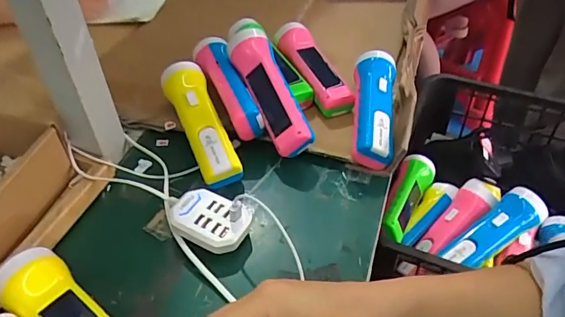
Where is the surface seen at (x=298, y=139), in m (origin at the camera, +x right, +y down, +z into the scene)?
(0.017, -0.021, 0.485)

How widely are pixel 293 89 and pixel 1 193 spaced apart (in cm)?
32.1

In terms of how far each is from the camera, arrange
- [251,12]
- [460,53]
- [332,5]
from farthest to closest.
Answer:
[460,53] > [251,12] > [332,5]

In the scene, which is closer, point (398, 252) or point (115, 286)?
point (115, 286)

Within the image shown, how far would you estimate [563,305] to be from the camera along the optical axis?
0.32 m

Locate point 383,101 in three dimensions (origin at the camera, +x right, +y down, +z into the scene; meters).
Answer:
(0.117, -0.066, 0.521)

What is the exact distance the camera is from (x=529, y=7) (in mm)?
926

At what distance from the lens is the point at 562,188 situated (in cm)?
69.9

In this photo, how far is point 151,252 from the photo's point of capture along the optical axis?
1.406ft

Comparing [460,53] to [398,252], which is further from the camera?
[460,53]

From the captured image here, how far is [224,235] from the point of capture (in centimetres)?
41.3

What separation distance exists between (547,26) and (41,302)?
1069 mm

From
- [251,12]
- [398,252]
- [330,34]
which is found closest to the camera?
[398,252]

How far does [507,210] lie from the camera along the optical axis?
571mm

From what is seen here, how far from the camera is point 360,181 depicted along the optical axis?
1.641 feet

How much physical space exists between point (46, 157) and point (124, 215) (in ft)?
0.31

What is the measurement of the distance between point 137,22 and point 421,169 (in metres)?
0.52

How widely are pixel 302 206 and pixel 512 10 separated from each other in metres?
0.74

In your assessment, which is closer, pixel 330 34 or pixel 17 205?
pixel 17 205

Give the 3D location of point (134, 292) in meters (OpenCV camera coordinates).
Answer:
(-0.131, 0.119, 0.399)

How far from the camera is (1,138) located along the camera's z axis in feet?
1.54

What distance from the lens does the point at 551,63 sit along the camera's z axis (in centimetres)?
93.0

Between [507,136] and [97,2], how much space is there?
2.511 feet
